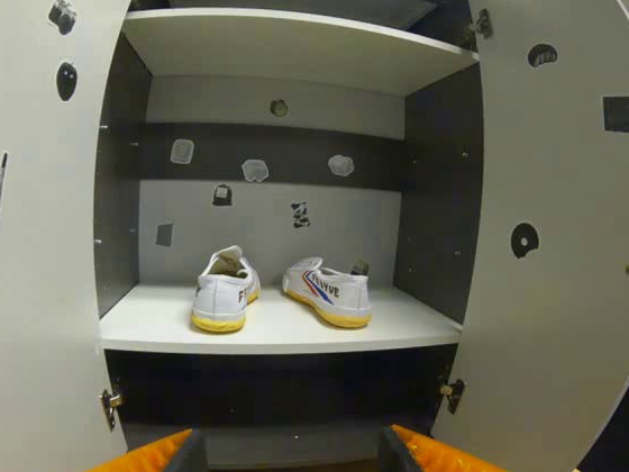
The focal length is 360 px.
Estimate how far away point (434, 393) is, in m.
0.476
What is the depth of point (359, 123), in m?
0.635
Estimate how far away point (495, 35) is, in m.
0.319
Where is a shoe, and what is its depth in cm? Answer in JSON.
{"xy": [228, 286], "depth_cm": 41.4}
